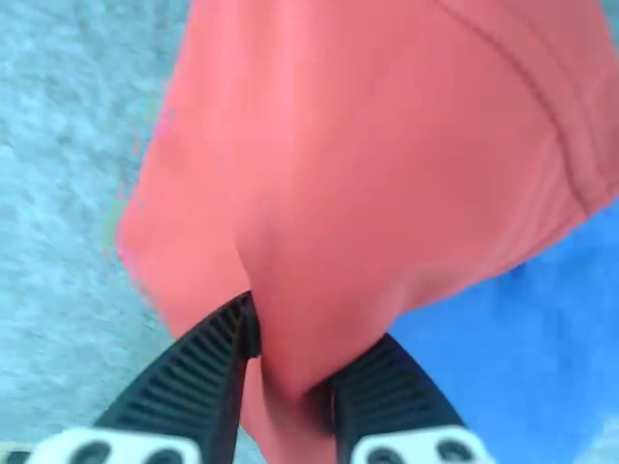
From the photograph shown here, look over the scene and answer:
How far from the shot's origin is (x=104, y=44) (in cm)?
18.1

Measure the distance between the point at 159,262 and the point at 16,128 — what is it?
0.084 metres

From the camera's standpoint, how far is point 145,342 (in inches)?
9.25

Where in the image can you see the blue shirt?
(503, 378)

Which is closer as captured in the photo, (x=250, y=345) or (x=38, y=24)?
(x=250, y=345)

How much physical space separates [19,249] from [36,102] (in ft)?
0.241

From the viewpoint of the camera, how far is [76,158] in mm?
198

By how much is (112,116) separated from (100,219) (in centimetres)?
5.0

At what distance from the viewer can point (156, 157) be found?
0.631 feet

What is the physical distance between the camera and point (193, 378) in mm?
92

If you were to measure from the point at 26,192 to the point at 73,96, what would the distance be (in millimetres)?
52

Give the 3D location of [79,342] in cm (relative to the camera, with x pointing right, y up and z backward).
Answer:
(-12.0, -6.1, -23.4)

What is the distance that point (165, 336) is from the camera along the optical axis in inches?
9.20

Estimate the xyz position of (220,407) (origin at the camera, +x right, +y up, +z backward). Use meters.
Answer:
(-0.017, -0.035, -0.086)

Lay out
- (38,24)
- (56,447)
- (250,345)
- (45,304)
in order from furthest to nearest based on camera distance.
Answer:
(45,304) > (38,24) > (250,345) > (56,447)

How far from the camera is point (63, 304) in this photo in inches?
8.90

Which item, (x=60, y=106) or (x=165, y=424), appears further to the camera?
(x=60, y=106)

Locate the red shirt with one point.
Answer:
(387, 174)

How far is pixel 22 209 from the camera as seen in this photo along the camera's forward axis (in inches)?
8.13
